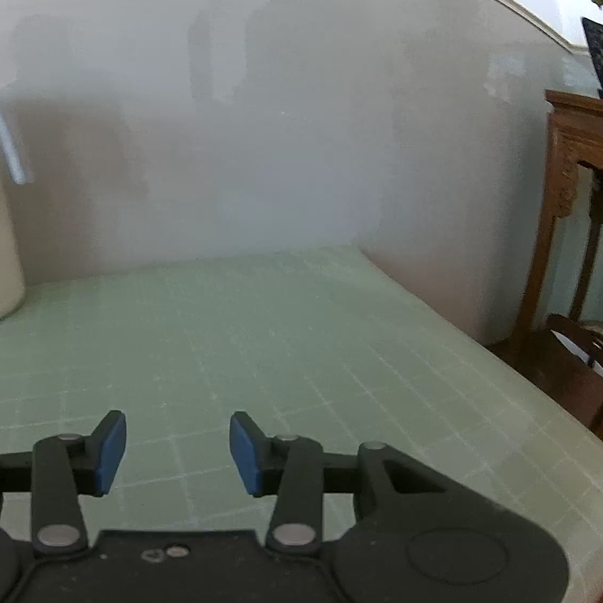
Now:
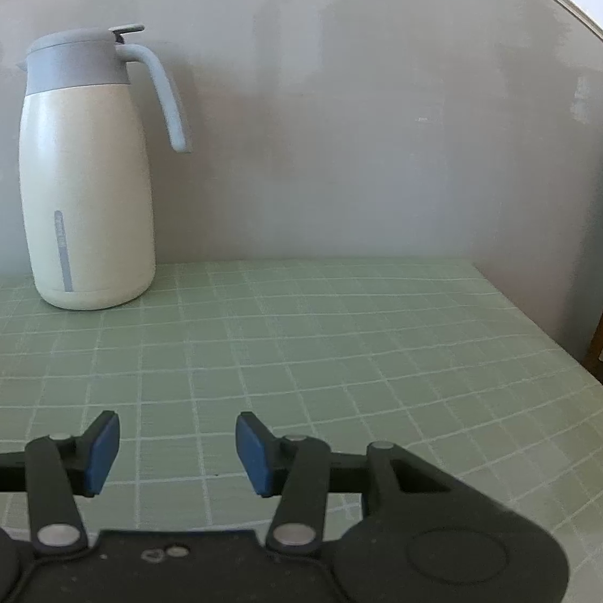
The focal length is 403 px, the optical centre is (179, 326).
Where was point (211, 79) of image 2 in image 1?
[65, 110]
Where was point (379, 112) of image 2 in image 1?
[234, 116]
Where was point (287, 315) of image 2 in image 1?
[130, 320]
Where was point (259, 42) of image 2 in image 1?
[108, 69]
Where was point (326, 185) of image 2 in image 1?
[185, 194]
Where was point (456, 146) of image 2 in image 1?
[326, 137]
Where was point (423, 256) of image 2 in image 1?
[300, 250]
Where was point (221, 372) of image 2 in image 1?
[51, 375]
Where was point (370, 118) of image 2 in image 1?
[224, 123]
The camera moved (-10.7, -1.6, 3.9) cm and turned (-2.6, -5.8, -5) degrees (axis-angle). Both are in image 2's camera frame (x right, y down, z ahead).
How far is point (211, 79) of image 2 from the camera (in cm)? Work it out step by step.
Match in image 1: (65, 110)
Lens distortion: too large to triangulate
Depth: about 38.6 cm
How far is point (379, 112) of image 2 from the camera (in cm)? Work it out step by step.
Match in image 1: (234, 116)
Lens distortion: too large to triangulate
Depth: about 40.1 cm
